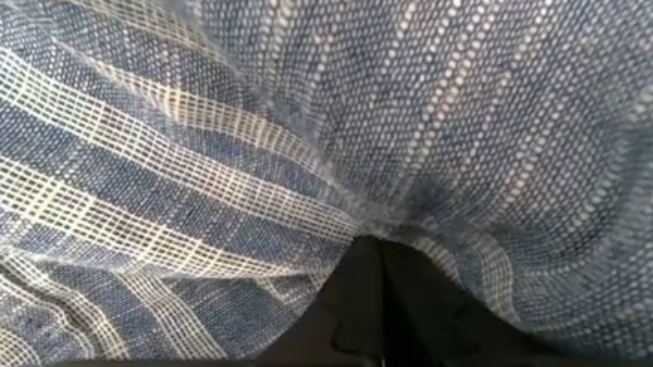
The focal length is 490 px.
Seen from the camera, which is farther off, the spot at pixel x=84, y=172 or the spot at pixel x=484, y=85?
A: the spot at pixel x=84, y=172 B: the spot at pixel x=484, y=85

A

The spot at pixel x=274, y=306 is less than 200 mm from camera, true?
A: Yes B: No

A

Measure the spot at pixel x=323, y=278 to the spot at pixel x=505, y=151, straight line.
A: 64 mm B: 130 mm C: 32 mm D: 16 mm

A

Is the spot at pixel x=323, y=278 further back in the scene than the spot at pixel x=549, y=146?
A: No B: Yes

B

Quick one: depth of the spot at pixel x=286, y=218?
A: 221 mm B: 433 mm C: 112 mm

C

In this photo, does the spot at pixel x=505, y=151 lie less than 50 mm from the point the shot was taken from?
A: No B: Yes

A

